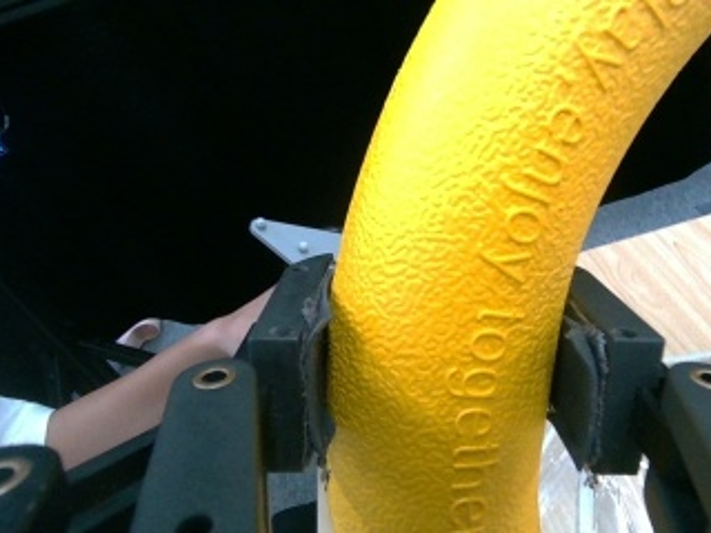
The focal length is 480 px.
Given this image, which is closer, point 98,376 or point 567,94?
point 567,94

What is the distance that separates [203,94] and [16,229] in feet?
1.894

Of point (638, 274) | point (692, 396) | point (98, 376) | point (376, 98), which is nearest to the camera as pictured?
point (692, 396)

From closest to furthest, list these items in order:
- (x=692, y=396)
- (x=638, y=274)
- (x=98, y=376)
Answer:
(x=692, y=396) → (x=638, y=274) → (x=98, y=376)

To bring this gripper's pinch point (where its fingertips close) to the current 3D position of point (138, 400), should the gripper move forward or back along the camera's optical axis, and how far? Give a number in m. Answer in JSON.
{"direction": "forward", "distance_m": 0.312}

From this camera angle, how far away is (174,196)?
1.193 m

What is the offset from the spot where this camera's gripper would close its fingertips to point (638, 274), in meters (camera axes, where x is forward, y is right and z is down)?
(0.355, 0.269, 0.001)

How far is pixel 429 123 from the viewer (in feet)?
0.228

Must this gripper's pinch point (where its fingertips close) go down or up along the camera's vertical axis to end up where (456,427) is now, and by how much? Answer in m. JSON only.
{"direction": "down", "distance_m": 0.019}

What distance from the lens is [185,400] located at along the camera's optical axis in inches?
2.58

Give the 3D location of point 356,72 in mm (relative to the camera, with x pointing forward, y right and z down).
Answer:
(1042, 4, -419)

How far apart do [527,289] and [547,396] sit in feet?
0.073

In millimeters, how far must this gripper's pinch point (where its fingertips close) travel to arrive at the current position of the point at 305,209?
1150

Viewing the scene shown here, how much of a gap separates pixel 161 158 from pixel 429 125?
3.845ft

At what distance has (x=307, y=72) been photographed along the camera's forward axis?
40.74 inches

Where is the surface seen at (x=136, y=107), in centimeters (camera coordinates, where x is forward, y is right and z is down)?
(104.9, -45.8, -33.5)

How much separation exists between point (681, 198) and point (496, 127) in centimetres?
173.2

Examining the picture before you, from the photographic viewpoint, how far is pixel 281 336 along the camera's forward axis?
0.074m

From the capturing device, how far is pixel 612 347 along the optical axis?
0.225ft

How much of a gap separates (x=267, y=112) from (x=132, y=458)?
1088 mm

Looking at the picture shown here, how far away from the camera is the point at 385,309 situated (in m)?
0.076

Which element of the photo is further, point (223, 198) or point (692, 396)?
point (223, 198)

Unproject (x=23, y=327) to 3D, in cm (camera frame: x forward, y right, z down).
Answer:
(121.4, -79.2, 14.6)

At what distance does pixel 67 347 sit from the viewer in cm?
128.6

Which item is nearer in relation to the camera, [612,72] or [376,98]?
[612,72]

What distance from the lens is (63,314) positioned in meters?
1.316

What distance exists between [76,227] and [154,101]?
0.401 m
